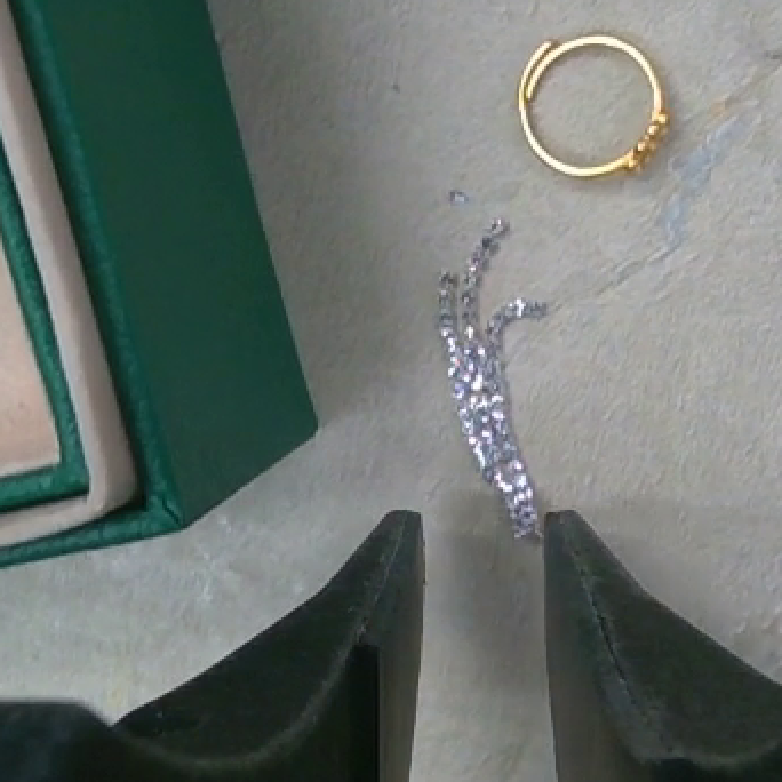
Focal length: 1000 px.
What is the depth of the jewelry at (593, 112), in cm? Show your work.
True span ≈ 2.1 cm
Edges: (581, 36), (603, 174)
Apparent span = √((603 - 581)² + (174 - 36)²) = 140 px
Distance from the camera = focal length · true span / apparent span = 1000 · 2.1 / 140 = 15.0 cm
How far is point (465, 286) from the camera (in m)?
0.157
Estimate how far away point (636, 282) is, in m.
0.155
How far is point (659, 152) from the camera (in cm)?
15.1
